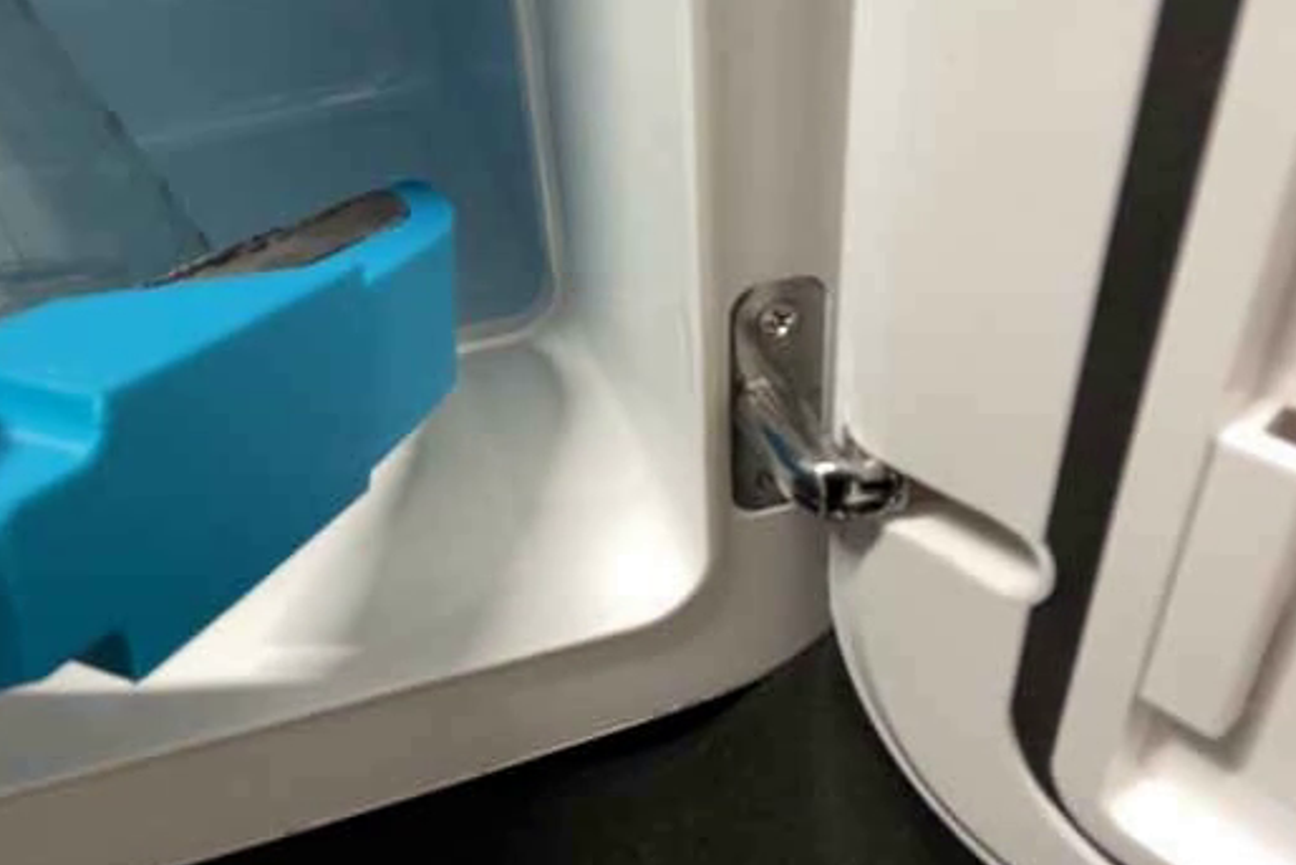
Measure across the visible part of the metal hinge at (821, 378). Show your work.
True span ≈ 2.7 cm
Edges: (821, 281), (821, 515)
Span in the image = 515 − 281 = 234 px
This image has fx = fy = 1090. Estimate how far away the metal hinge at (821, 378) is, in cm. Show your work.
Depth = focal length × true span / span in the image = 1090 × 2.7 / 234 = 12.6 cm
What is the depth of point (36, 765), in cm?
14.9
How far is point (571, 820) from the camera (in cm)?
16.2
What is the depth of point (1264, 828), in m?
0.11
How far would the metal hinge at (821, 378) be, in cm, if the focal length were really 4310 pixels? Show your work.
Depth = focal length × true span / span in the image = 4310 × 2.7 / 234 = 49.7 cm
